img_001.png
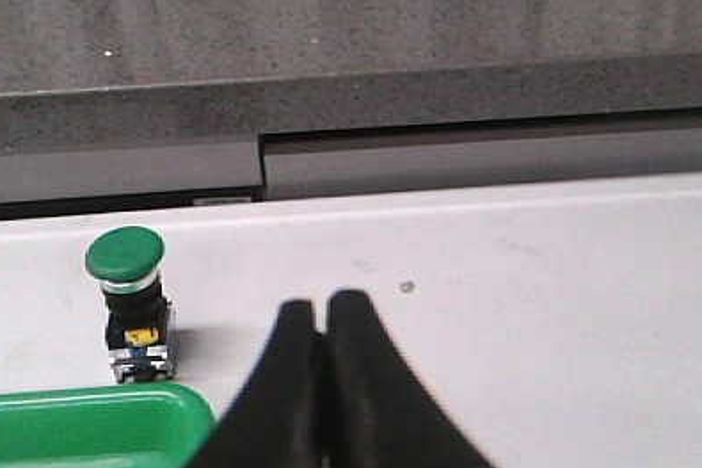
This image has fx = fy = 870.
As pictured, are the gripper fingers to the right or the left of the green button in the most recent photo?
right
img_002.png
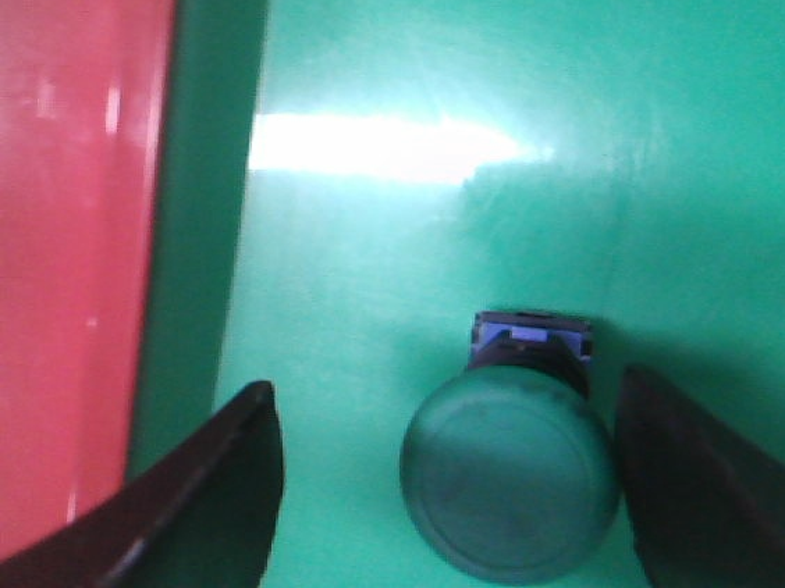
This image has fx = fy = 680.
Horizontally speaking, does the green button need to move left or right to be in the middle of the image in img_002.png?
left
